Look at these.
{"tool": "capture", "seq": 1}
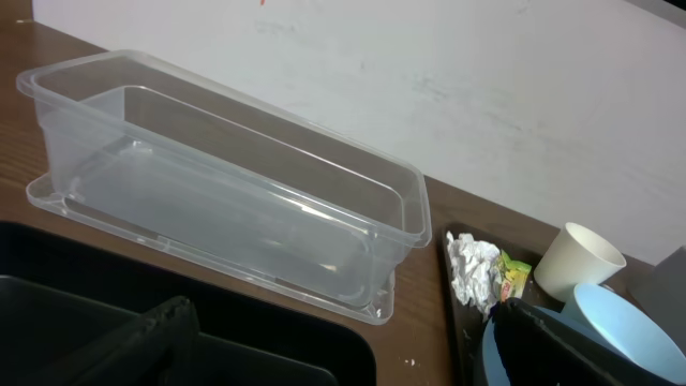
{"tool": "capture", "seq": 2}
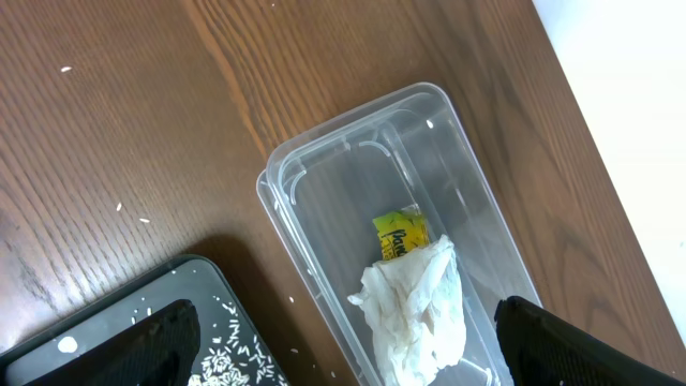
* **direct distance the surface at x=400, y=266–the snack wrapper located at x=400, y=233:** 3.2 cm.
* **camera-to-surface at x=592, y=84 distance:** 38.7 cm.
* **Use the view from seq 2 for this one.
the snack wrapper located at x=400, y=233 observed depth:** 31.4 cm.
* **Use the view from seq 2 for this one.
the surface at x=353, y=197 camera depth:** 32.5 cm.
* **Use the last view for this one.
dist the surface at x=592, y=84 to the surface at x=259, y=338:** 43.7 cm.
